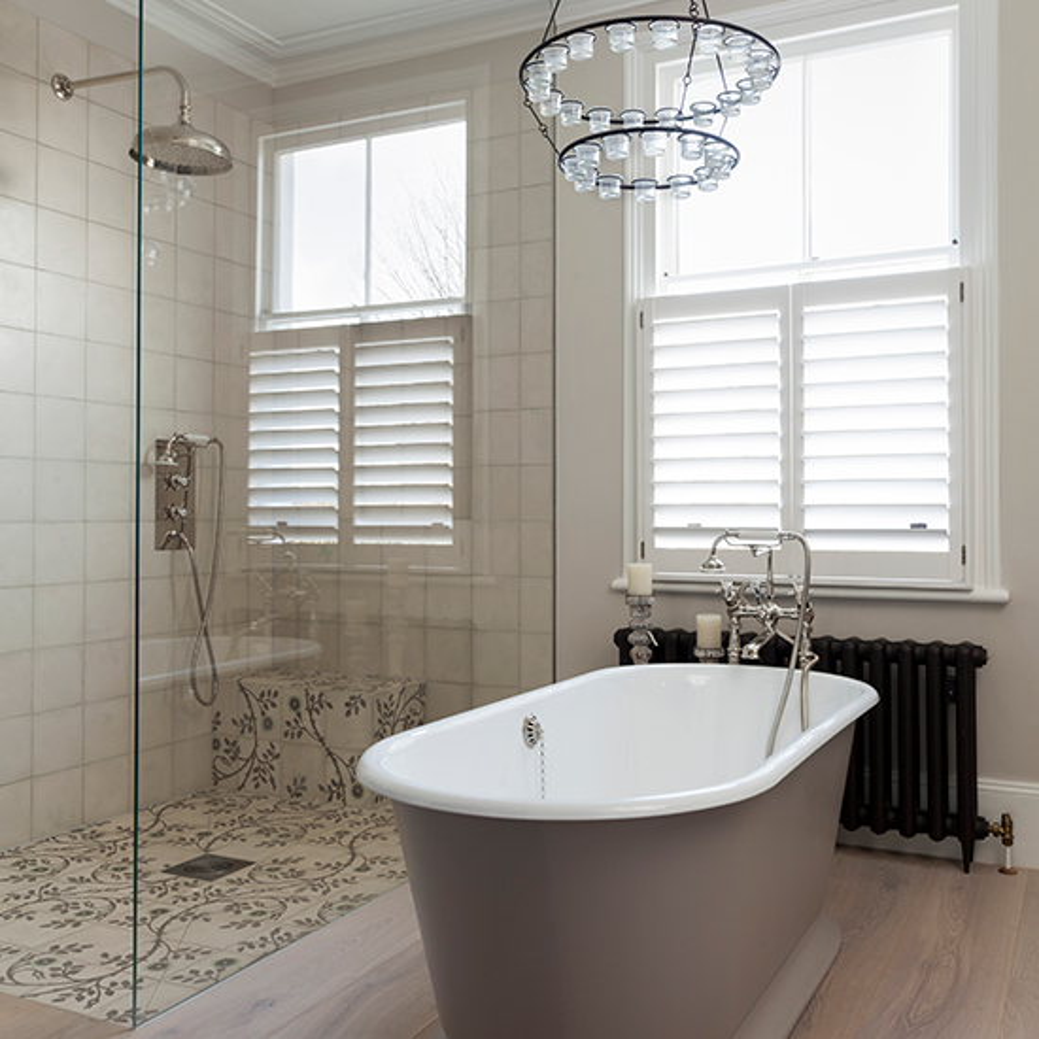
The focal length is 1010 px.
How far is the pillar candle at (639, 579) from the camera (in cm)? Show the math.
Edges: (639, 561), (639, 596)
True span ≈ 11.3 cm
Span in the image = 596 - 561 = 35 px
Depth = focal length · true span / span in the image = 1010 · 11.3 / 35 = 326.1 cm
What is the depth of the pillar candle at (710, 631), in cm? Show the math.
Edges: (709, 613), (709, 649)
True span ≈ 11.4 cm
Span in the image = 649 - 613 = 36 px
Depth = focal length · true span / span in the image = 1010 · 11.4 / 36 = 319.8 cm
